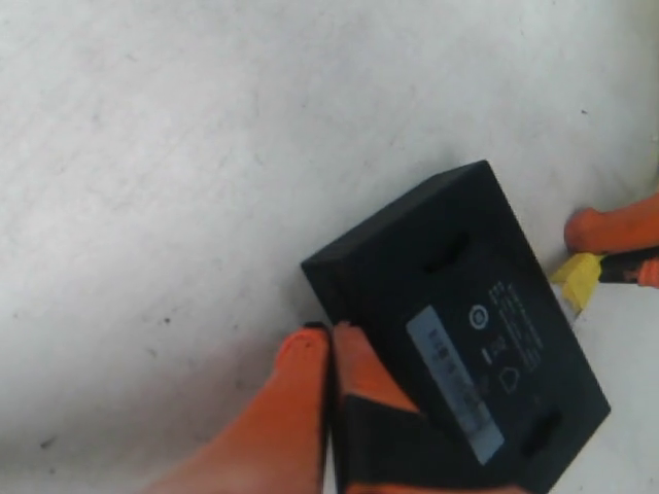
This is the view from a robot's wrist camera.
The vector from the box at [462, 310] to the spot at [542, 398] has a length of 0.033m.
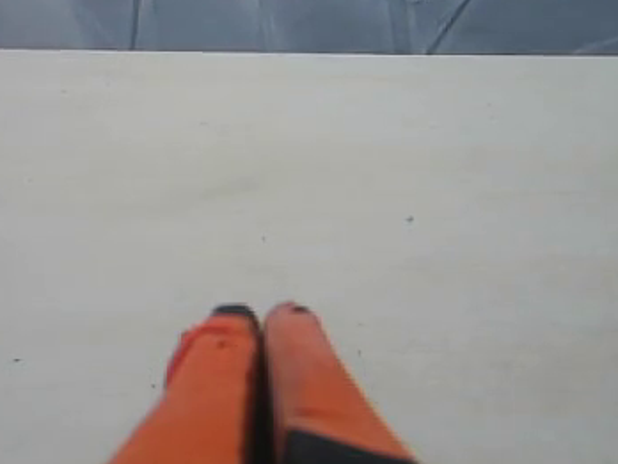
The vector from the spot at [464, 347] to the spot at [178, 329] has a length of 0.135m.
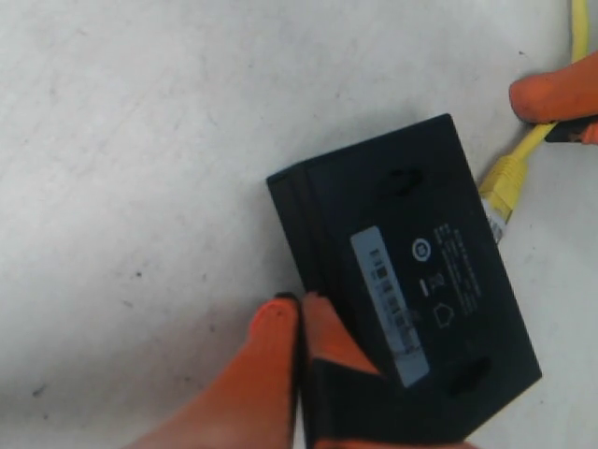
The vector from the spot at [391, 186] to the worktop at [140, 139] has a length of 0.065m.
